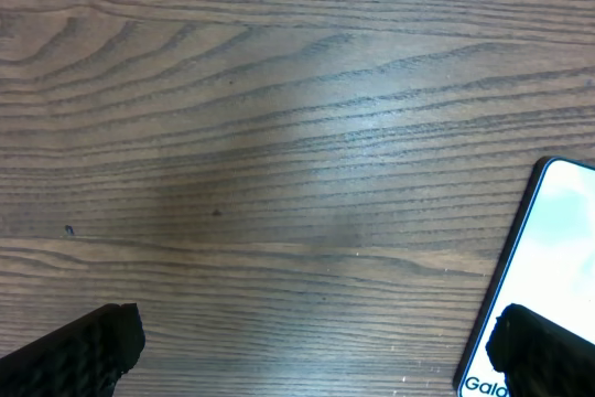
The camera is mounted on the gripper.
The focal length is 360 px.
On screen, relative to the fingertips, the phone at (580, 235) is higher.
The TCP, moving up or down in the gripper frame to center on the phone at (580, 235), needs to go 3.7 cm down.
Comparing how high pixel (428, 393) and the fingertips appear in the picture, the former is lower.
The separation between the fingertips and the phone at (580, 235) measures 19.5 cm.
